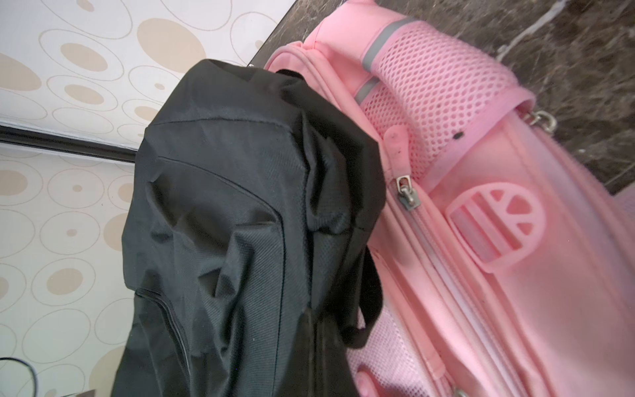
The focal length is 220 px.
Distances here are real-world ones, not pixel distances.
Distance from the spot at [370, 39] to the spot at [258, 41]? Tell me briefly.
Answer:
Roughly 34.0cm in a straight line.
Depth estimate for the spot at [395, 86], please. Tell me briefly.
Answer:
About 12.8cm from the camera.
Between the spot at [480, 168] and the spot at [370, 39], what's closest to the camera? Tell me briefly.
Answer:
It looks like the spot at [480, 168] is nearer.
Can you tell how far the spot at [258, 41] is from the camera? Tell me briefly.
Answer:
The camera is 40.5cm from the spot at [258, 41].
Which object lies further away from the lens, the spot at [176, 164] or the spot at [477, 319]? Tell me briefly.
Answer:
The spot at [176, 164].
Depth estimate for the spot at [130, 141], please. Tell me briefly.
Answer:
Around 64.9cm.
